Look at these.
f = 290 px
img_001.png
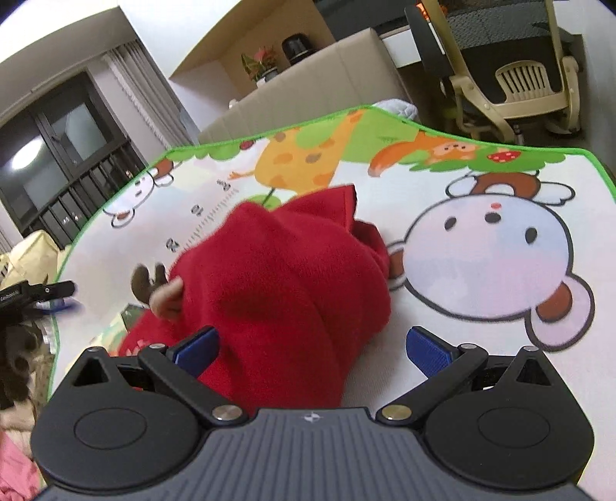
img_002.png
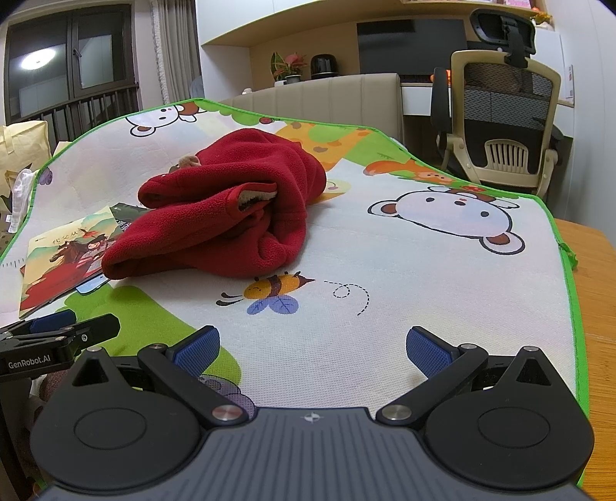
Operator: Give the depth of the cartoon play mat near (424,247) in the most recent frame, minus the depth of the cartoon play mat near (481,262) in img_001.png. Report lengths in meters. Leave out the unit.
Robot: 0.062
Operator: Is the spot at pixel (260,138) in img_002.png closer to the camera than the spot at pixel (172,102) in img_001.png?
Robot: yes
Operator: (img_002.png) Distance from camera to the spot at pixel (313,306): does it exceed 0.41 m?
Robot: no
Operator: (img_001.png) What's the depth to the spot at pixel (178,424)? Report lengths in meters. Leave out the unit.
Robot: 0.050
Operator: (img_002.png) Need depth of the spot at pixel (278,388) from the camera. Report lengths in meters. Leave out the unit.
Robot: 0.151
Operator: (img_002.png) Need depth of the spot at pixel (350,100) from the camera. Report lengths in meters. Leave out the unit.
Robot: 1.290
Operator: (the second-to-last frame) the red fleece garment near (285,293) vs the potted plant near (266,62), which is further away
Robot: potted plant
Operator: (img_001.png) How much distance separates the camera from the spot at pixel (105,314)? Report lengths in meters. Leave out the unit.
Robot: 0.522
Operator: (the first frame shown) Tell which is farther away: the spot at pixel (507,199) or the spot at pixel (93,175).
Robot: spot at pixel (93,175)
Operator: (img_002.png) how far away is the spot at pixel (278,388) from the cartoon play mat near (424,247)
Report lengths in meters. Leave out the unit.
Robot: 0.198
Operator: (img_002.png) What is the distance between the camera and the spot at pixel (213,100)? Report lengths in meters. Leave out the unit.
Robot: 1.881
